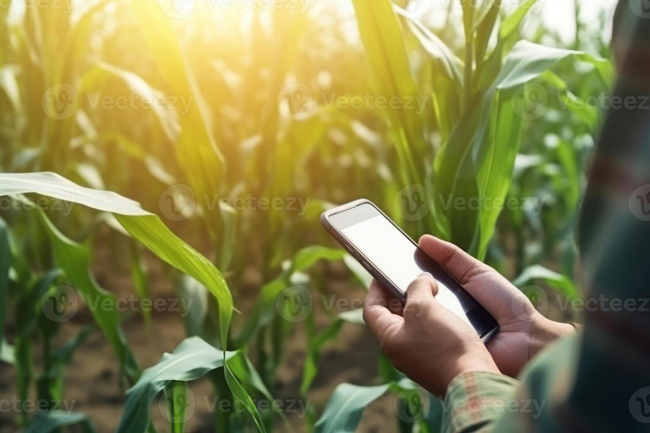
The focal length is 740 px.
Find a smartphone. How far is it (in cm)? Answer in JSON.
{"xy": [399, 260], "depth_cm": 46.6}
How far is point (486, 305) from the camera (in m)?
0.457
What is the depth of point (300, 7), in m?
0.599
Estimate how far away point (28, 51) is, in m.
0.623
